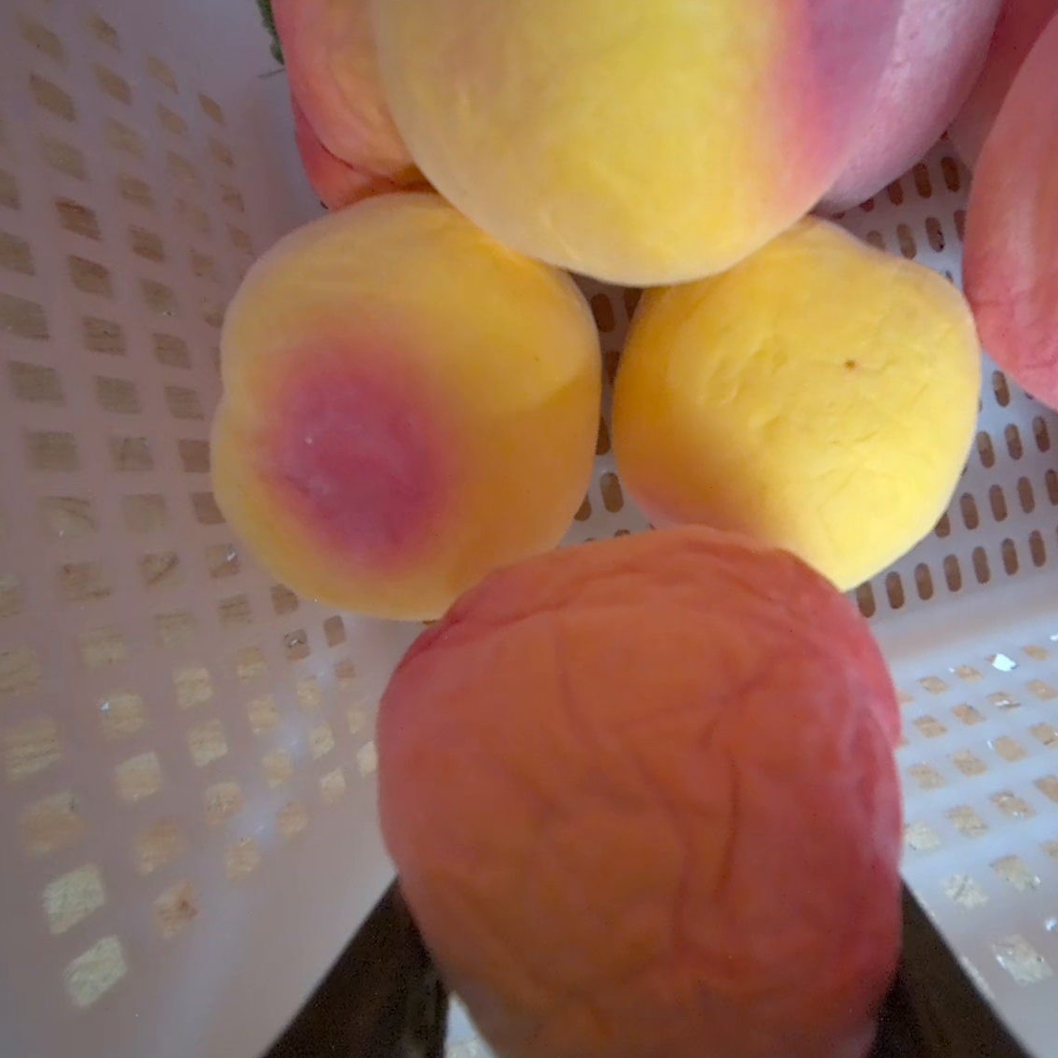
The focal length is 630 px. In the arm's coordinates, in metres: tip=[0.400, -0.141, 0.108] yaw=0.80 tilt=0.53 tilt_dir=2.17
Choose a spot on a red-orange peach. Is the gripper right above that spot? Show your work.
Red-orange peach: at (641, 801)
Spot straight below the gripper: (624, 874)
Error right in the picture ≈ -0.001 m
Error up in the picture ≈ 0.021 m
Picture right, in the arm's axes = (cos(yaw), sin(yaw)) = (cos(0.80), sin(0.80)) = (0.697, 0.717)
Picture up, in the arm's axes = (-sin(yaw), cos(yaw)) = (-0.717, 0.697)
Move = error right × picture right + error up × picture up = -0.001 × (0.697, 0.717) + 0.021 × (-0.717, 0.697) = (-0.016, 0.014) m
Target = tip + move = (0.400, -0.141) + (-0.016, 0.014) = (0.384, -0.127) m
Distance to move = √((-0.016)² + 0.014²) = 0.021 m
Lined up (within 0.02 m)? 0.021 ≥ 0.02, so no
